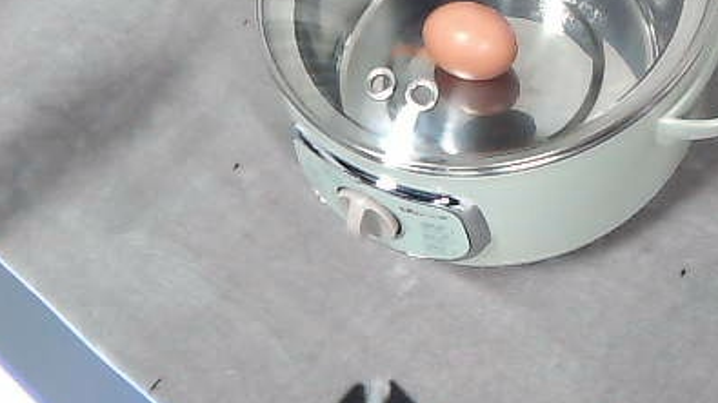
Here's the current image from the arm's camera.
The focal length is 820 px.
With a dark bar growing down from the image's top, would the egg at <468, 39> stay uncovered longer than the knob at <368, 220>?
No
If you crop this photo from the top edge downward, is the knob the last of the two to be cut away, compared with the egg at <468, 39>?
Yes
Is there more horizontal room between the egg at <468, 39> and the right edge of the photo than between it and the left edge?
No
